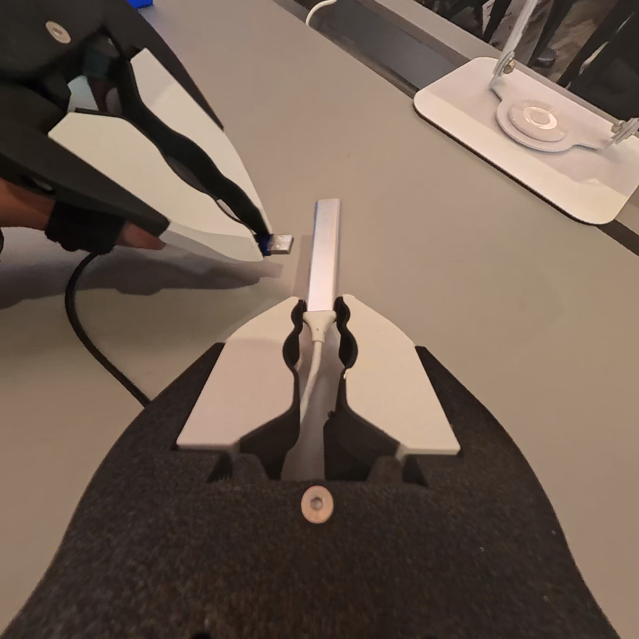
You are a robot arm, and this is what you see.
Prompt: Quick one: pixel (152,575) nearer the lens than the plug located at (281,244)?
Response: yes

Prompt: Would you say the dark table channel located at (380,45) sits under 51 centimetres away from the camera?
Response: yes

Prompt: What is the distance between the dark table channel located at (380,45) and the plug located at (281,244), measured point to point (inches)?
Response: 13.9

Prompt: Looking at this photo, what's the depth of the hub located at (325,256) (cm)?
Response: 14.5

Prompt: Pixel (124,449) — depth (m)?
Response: 0.061

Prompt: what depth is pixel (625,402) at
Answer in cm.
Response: 18.2

